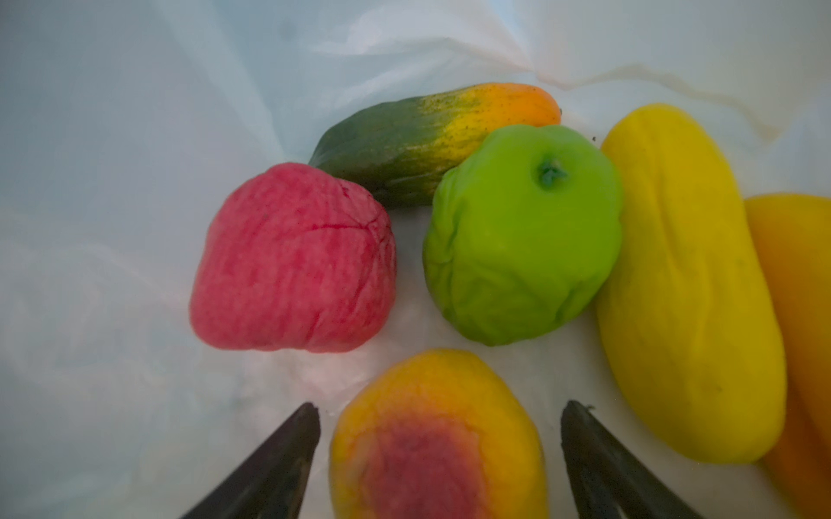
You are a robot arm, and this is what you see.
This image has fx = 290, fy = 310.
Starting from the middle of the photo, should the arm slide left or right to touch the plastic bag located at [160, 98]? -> left
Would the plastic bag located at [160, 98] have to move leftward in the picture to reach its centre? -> no
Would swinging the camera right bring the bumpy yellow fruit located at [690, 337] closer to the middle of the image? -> yes
